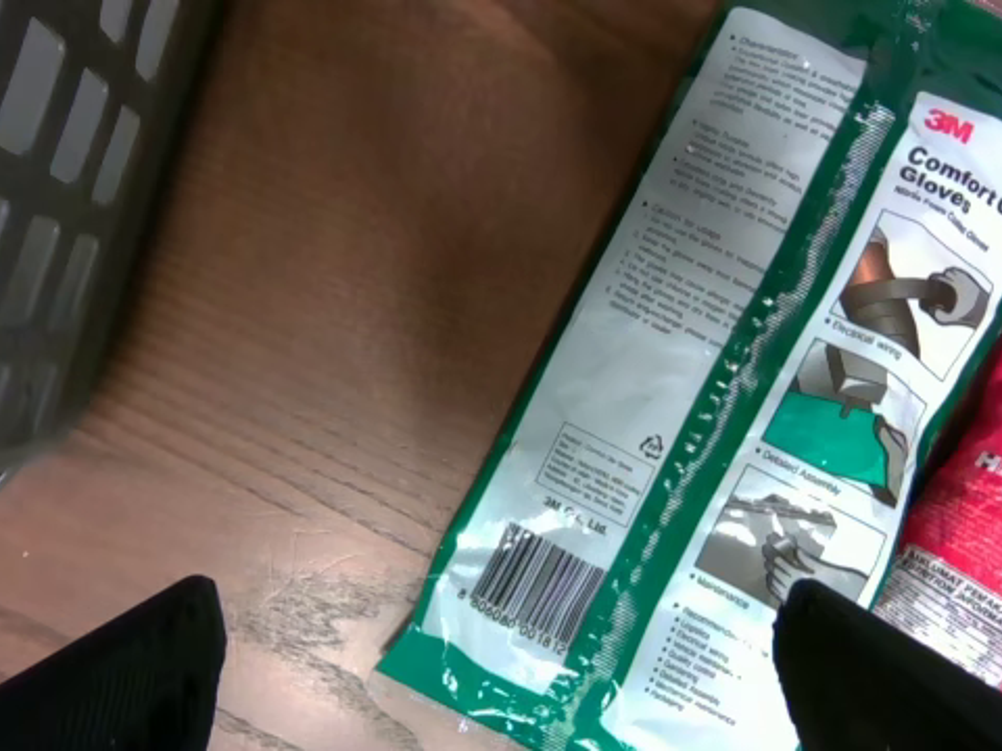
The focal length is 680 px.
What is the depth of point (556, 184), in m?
0.23
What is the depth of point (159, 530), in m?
0.23
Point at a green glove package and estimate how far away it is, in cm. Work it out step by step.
Pixel: (877, 142)
Edge pixels: (580, 284), (923, 458)
Apparent size = √((923 − 580)² + (458 − 284)²) = 385 px
Real size ≈ 12.8 cm
Distance from the camera = focal length × real size ÷ apparent size = 680 × 12.8 ÷ 385 = 22.6 cm
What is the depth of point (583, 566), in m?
0.22
